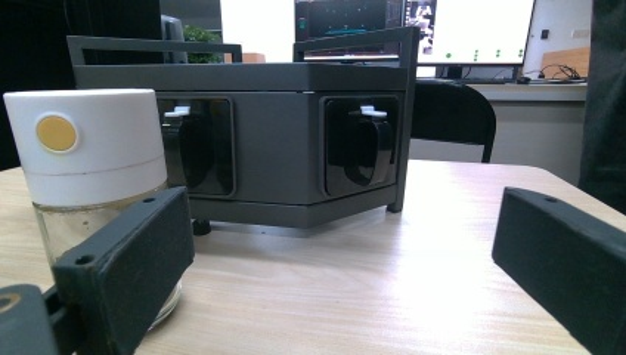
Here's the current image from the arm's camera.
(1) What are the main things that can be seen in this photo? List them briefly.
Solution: Gripper jaws, white-lidded clear jar, dark grey appliance-like unit, light wood table, black chair, screens, green plant
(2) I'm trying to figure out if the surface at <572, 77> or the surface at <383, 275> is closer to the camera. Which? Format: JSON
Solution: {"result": "surface at <383, 275>"}
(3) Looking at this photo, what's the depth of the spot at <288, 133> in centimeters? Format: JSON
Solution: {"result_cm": 23.2}
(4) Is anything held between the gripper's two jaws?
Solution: No, the jaws are open with nothing gripped between them.
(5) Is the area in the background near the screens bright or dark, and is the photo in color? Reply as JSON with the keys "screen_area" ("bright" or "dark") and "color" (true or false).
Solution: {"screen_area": "bright", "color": true}
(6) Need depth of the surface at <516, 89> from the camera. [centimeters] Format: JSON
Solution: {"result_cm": 141.5}
